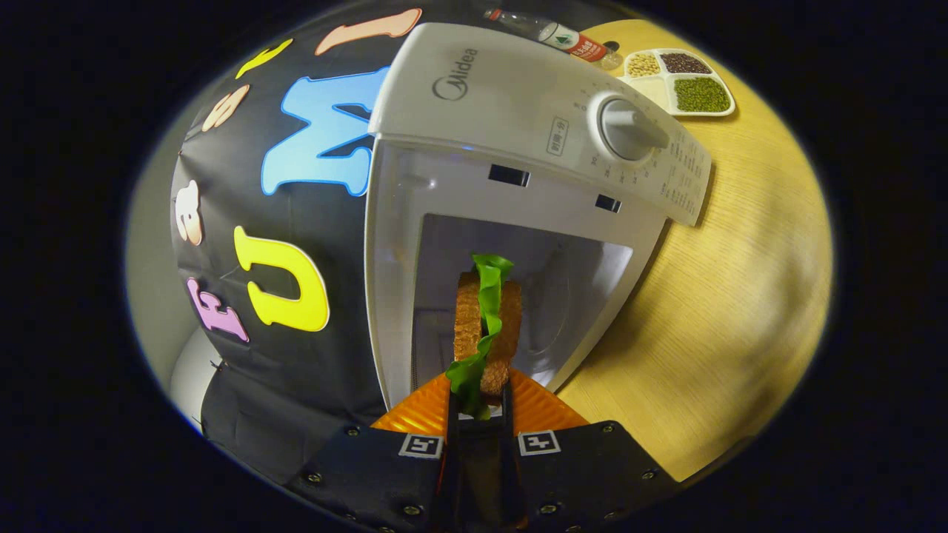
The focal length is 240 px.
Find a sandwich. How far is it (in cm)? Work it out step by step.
Position in the image: (489, 309)
Endpoints: (455, 333), (517, 341)
Size in the image = √((517 − 455)² + (341 − 333)²) = 63 px
Actual size ≈ 3.3 cm
Distance = focal length × actual size ÷ size in the image = 240 × 3.3 ÷ 63 = 12.6 cm
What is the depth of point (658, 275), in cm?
18.6
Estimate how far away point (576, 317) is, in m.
0.241
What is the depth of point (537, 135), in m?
0.086
